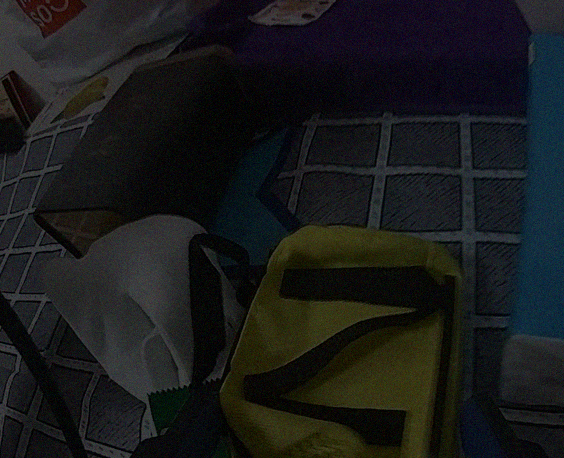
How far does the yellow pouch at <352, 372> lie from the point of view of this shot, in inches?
4.8 inches

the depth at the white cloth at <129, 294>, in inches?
5.8 inches

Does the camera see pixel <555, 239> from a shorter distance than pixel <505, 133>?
Yes

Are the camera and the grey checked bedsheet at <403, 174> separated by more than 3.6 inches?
Yes

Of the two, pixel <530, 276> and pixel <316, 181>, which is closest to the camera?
Pixel <530, 276>

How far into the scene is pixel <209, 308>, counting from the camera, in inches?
5.5 inches

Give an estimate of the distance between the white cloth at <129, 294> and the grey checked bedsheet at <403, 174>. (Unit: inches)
5.4 inches

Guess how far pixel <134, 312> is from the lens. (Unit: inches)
5.9 inches

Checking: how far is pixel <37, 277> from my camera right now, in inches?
10.5 inches

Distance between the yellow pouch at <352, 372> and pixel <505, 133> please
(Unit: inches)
6.1 inches

